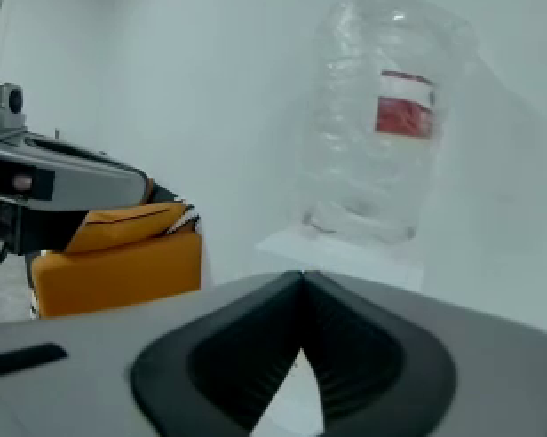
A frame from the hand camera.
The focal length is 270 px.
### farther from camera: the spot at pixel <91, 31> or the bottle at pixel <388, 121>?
The spot at pixel <91, 31>

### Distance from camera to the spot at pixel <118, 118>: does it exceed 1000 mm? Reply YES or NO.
YES

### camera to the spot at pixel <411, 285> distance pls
Around 404 mm

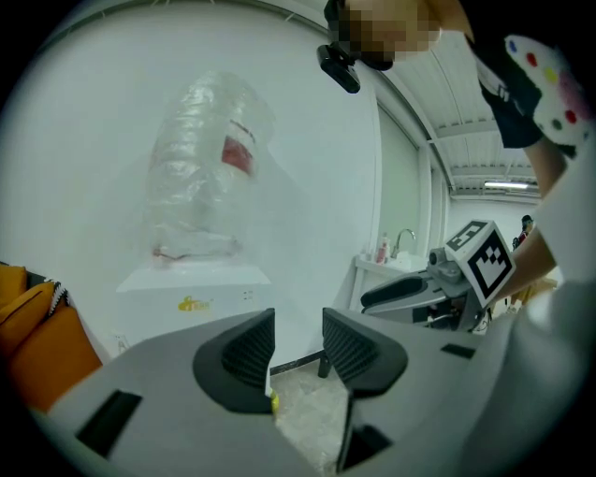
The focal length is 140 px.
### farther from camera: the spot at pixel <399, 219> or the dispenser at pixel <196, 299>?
The spot at pixel <399, 219>

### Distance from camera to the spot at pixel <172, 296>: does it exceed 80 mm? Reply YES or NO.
YES

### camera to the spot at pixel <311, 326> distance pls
Around 764 mm

